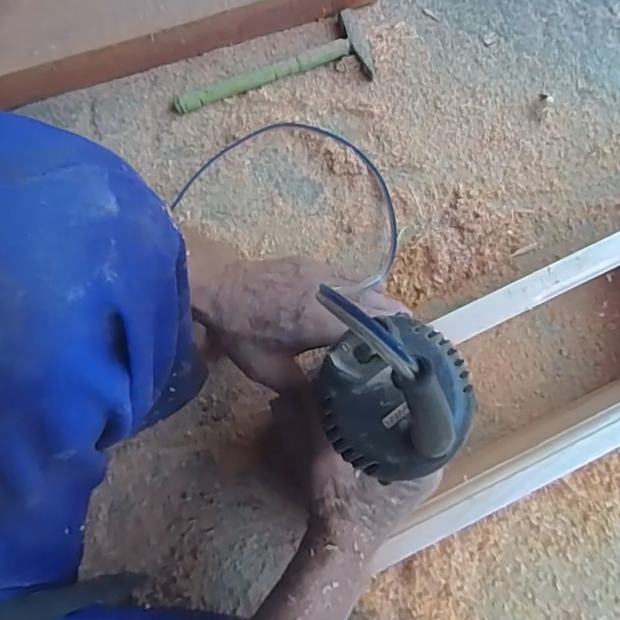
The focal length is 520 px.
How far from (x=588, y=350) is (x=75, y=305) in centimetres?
51.3

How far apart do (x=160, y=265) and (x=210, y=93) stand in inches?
17.19

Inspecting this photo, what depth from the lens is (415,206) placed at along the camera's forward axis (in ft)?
1.85

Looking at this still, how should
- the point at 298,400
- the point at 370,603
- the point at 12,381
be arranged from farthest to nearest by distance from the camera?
1. the point at 370,603
2. the point at 298,400
3. the point at 12,381

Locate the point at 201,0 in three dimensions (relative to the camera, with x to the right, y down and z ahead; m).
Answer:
(-0.123, -0.353, 0.553)

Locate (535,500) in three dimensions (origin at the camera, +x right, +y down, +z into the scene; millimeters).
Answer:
(217, 178, 512)

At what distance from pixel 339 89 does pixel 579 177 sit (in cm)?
29.6

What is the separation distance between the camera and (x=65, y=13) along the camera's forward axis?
1.784 ft

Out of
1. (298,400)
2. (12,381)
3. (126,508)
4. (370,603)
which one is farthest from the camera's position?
(126,508)

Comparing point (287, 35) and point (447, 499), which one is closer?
point (447, 499)

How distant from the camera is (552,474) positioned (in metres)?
0.41

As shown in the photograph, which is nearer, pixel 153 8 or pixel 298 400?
pixel 298 400

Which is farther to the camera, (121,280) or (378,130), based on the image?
(378,130)

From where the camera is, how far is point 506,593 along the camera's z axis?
0.51 meters

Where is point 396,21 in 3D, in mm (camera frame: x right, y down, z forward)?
(108, -360, 598)

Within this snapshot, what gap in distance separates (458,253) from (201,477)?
13.72 inches

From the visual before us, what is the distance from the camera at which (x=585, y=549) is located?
50.9 centimetres

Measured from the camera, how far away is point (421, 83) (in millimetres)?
586

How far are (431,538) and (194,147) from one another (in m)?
0.47

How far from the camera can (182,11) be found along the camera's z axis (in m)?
0.55

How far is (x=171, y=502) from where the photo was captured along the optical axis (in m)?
0.55

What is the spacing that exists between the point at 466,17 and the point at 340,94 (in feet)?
0.62

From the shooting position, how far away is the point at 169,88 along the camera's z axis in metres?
0.61
